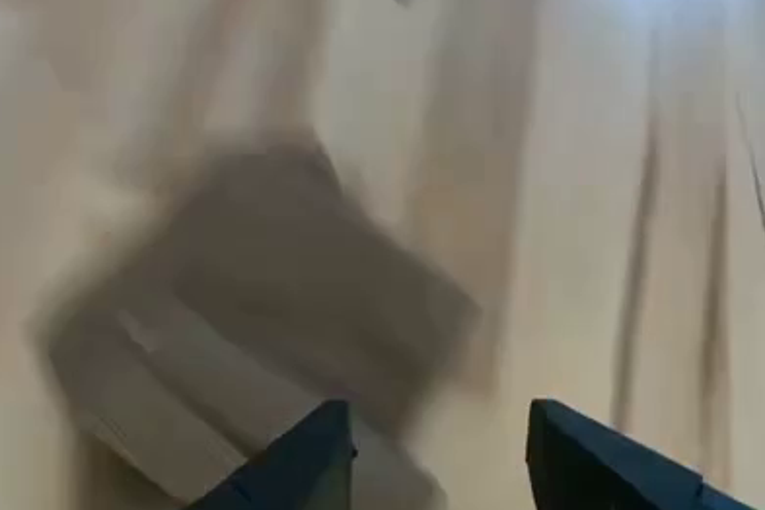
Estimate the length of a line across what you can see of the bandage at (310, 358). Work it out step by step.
Real span ≈ 12.7 cm
Edge pixels: (173, 496), (414, 255)
Span in the image = sqrt((414 - 173)^2 + (496 - 255)^2) = 341 px
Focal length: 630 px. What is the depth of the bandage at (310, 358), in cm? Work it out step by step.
Depth = focal length * real span / span in the image = 630 * 12.7 / 341 = 23.5 cm
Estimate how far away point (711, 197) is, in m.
0.273
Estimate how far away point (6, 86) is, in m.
0.258
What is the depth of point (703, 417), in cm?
24.2
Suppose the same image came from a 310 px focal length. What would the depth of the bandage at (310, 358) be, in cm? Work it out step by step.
Depth = focal length * real span / span in the image = 310 * 12.7 / 341 = 11.5 cm
